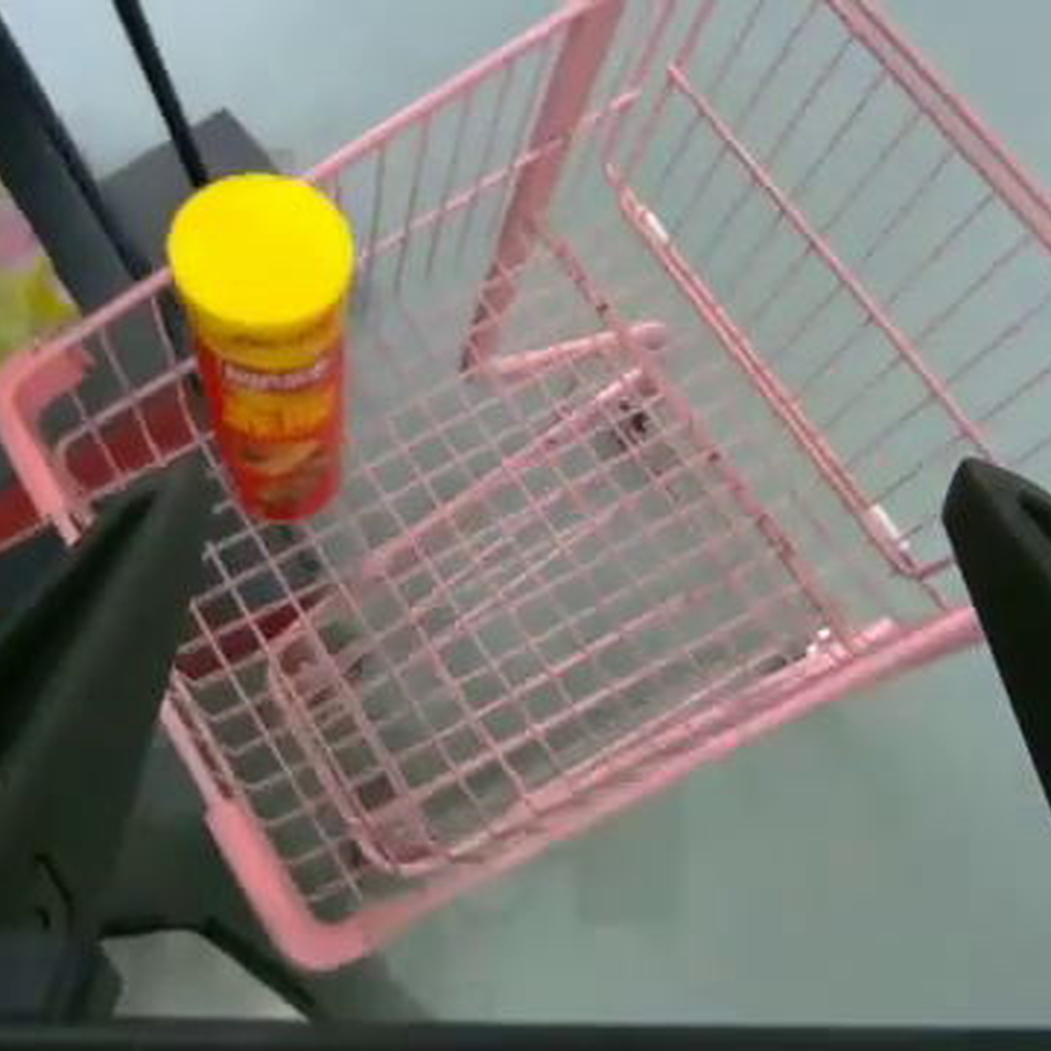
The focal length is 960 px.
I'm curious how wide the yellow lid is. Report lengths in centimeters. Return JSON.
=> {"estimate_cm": 6.8}
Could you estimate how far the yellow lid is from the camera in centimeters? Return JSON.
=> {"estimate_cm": 36.5}
